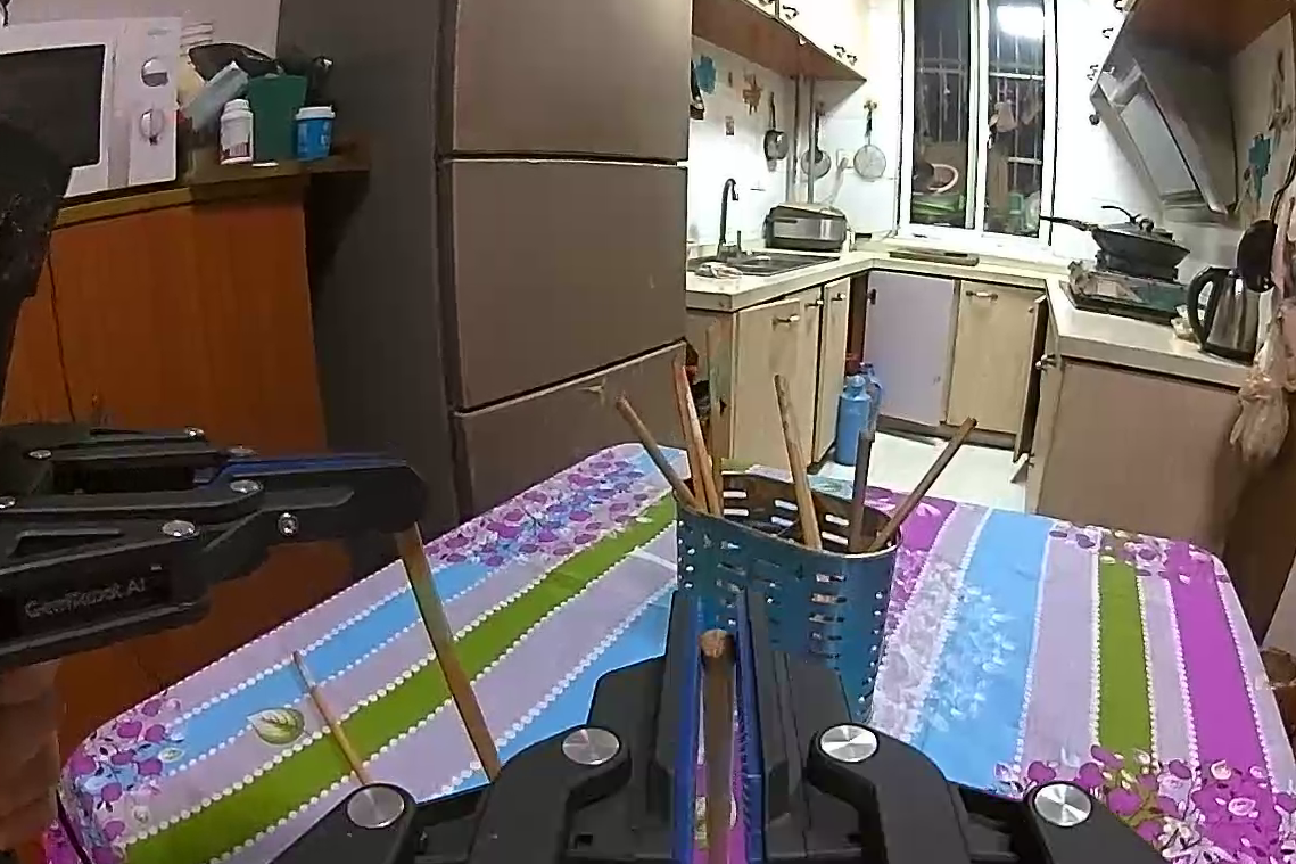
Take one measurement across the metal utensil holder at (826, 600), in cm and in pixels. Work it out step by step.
Actual size ~ 14.8 cm
Edge pixels: (678, 510), (884, 628)
Apparent size = sqrt((884 - 678)**2 + (628 - 510)**2) = 237 px
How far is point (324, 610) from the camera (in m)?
0.528
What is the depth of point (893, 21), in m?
3.020
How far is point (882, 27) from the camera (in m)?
3.042
